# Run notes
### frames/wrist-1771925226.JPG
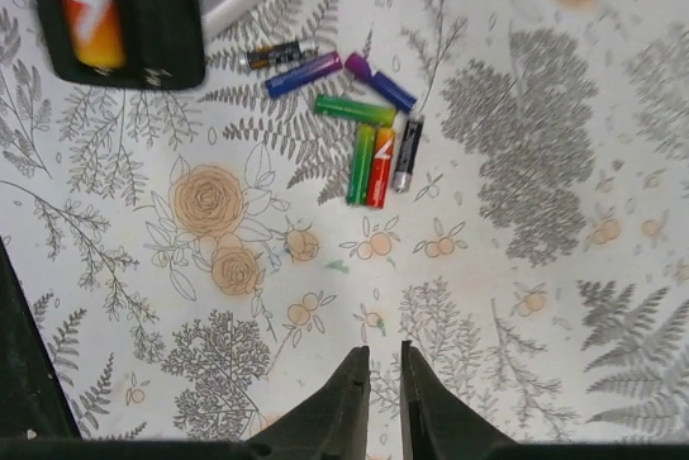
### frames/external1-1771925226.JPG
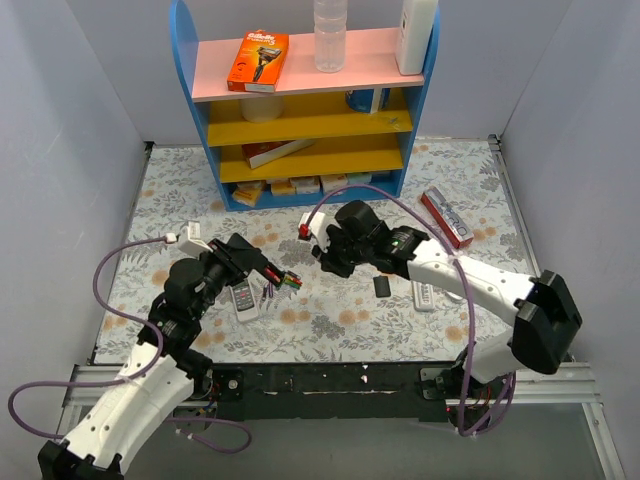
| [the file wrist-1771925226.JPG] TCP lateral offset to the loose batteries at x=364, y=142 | Left: 1.3cm |
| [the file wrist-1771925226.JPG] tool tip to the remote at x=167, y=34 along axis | 4.3cm |
